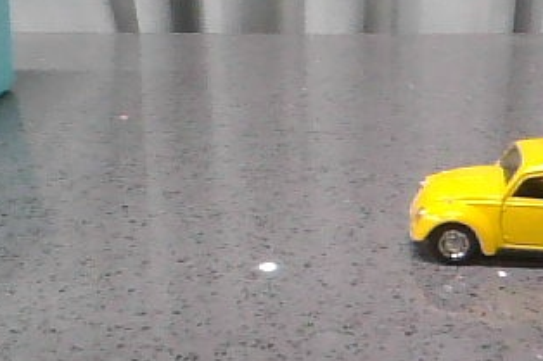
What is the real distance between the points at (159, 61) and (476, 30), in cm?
28.4
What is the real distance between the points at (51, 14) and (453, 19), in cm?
35.4
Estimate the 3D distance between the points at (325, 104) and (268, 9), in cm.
12.3
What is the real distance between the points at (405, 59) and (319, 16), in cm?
10.0
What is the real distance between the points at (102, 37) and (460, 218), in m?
0.54
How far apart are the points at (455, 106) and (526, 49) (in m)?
0.09
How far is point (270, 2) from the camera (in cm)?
82.5
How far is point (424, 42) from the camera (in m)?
0.77
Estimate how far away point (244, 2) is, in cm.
77.1
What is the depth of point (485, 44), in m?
0.75
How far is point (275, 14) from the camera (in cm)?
83.6
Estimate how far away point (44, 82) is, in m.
0.77
